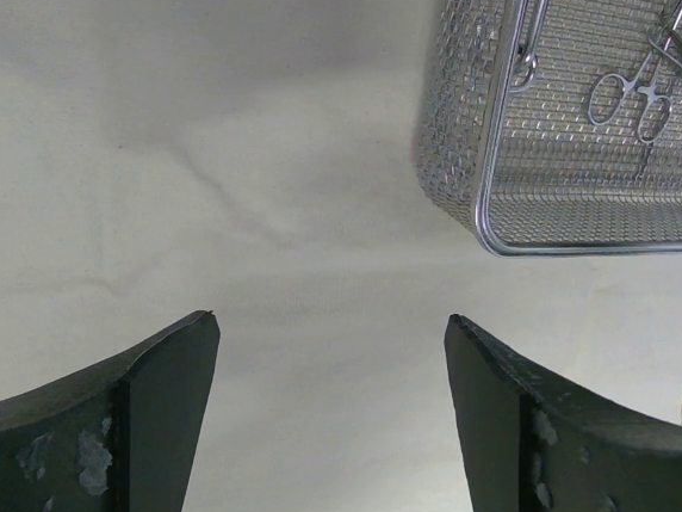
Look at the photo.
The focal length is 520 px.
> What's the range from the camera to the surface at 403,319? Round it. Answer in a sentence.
The distance from the camera to the surface at 403,319 is 0.30m.
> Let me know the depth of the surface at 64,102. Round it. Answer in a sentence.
The distance from the camera to the surface at 64,102 is 0.20m.
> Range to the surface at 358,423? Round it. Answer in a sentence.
The range from the camera to the surface at 358,423 is 0.33m.
